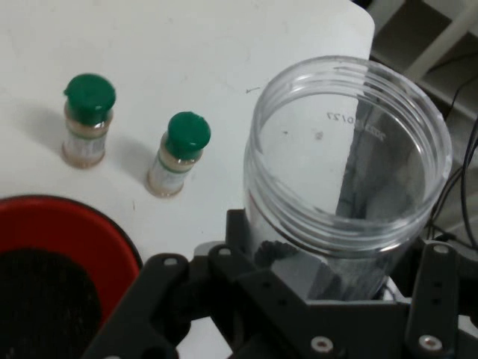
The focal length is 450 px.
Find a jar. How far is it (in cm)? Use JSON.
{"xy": [90, 93], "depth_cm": 35.0}
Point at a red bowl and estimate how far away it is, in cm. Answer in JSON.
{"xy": [62, 226], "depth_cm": 35.8}
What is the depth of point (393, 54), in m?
1.239
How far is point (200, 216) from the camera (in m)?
0.450
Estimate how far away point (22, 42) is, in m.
0.465
